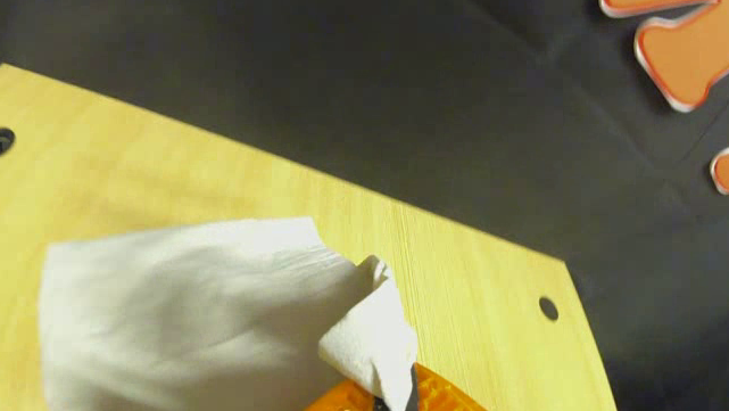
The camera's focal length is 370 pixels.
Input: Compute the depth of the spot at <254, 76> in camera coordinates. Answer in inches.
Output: 14.6 in
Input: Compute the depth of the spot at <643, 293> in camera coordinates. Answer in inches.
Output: 25.1 in
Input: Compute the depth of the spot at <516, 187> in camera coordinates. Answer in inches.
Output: 20.5 in
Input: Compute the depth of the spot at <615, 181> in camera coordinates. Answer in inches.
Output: 17.8 in
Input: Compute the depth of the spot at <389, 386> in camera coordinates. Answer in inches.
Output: 4.3 in
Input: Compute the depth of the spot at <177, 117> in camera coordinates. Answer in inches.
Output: 17.2 in
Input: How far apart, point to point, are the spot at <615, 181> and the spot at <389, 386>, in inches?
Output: 20.3 in
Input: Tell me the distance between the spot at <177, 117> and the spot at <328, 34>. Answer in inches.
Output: 9.9 in
